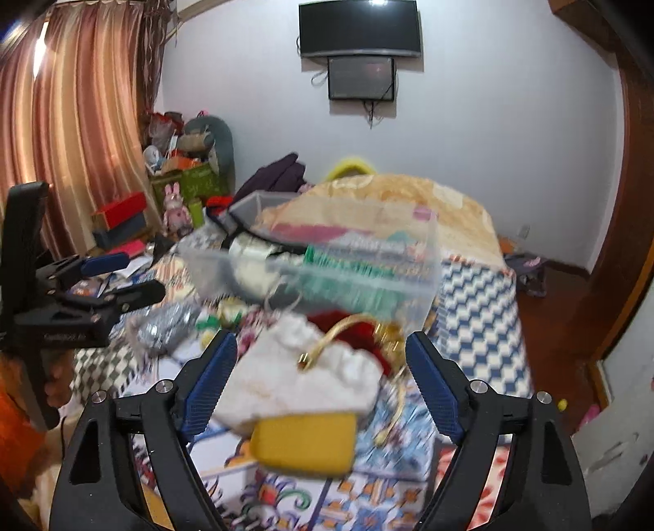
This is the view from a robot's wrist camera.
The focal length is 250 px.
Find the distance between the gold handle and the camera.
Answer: 18.1 cm.
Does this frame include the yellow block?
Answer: Yes.
